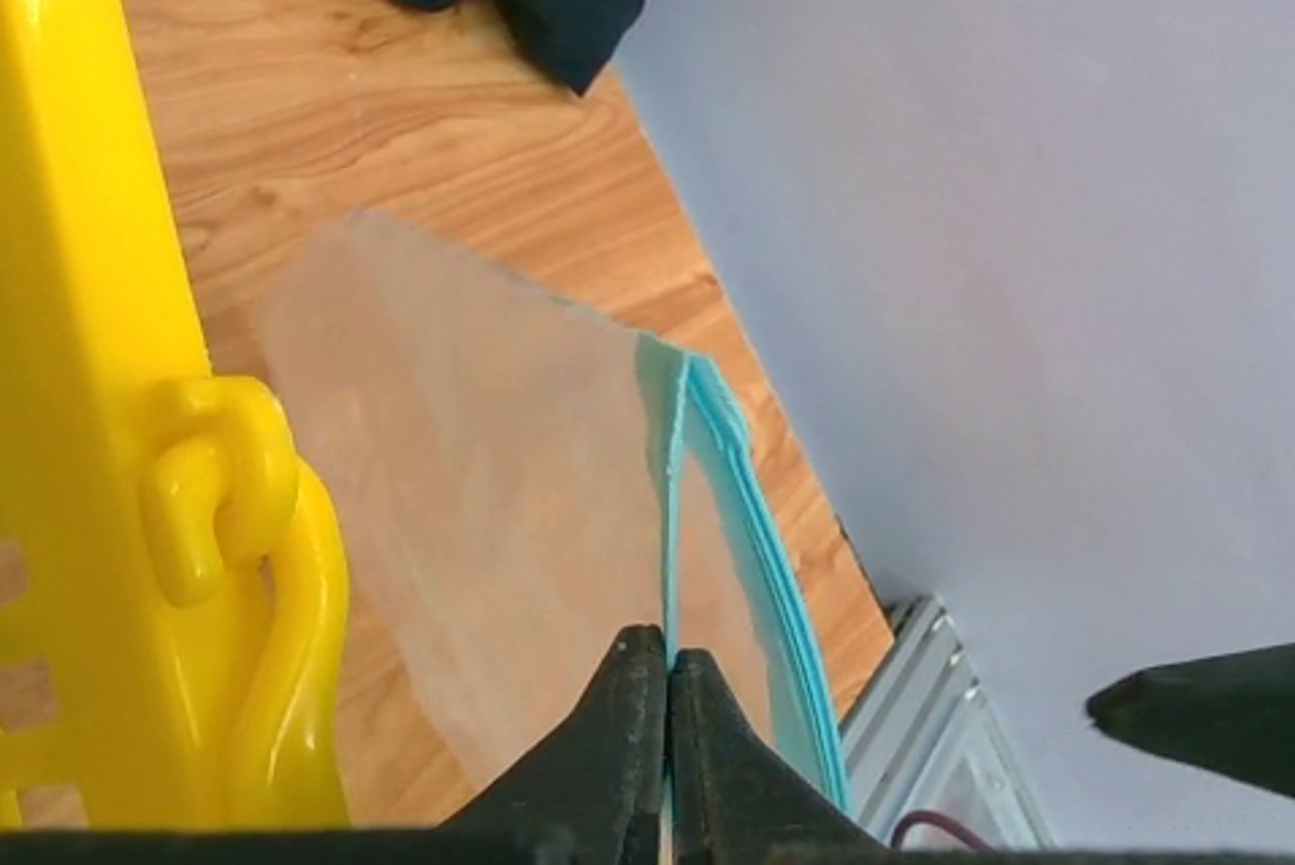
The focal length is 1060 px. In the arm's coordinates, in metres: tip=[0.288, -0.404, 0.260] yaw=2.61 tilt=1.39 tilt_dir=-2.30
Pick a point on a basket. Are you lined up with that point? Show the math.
Basket: pixel (33, 226)
Spot straight below the gripper: (56, 827)
Error right in the picture ≈ -0.086 m
Error up in the picture ≈ 0.033 m
Picture right, in the arm's axes = (cos(yaw), sin(yaw)) = (cos(2.61), sin(2.61)) = (-0.862, 0.507)
Picture up, in the arm's axes = (-sin(yaw), cos(yaw)) = (-0.507, -0.862)
Move = error right × picture right + error up × picture up = -0.086 × (-0.862, 0.507) + 0.033 × (-0.507, -0.862) = (0.057, -0.072) m
Target = tip + move = (0.288, -0.404) + (0.057, -0.072) = (0.345, -0.476) m
Length of the move = √(0.057² + (-0.072)²) = 0.092 m
Lined up (within 0.02 m)? 0.092 ≥ 0.02, so no
